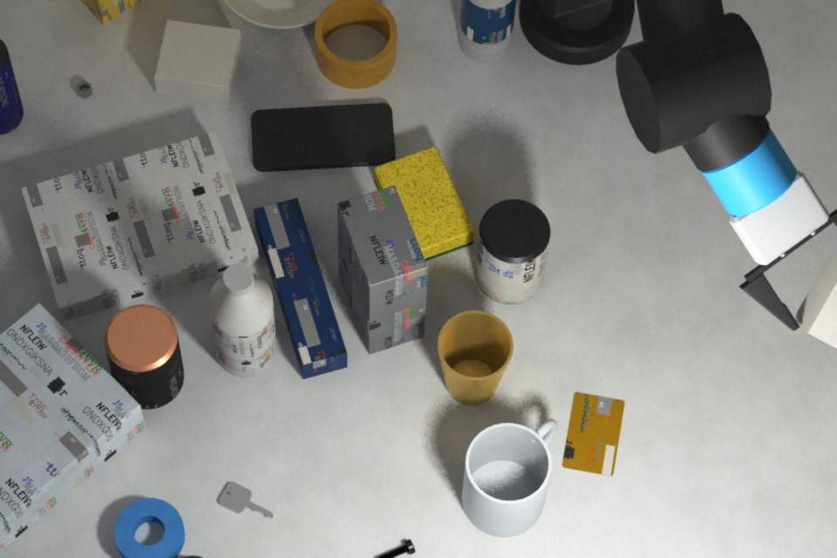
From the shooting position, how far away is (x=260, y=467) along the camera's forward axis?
2444mm

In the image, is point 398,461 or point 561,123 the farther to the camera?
point 561,123

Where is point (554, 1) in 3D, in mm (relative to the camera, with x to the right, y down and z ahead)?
(146, -298, 2543)

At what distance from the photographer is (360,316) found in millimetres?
2475

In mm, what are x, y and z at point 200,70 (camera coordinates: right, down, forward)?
(-239, -229, 2599)

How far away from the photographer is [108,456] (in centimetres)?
243.8

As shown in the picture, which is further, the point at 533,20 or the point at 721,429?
the point at 533,20

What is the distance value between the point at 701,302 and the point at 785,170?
452 mm

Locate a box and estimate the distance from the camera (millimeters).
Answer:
(198, 61), 2603 millimeters

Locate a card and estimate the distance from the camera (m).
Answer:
[593,433], 2.467 m

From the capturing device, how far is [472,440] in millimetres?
2353

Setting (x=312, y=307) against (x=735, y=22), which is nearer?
(x=735, y=22)

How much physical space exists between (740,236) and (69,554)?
766 mm

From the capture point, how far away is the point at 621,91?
2128mm

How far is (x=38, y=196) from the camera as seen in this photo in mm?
2532

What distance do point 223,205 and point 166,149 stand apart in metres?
0.09

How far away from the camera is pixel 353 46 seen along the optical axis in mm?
2660

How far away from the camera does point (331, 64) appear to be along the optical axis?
8.540 ft

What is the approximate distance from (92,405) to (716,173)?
703 millimetres
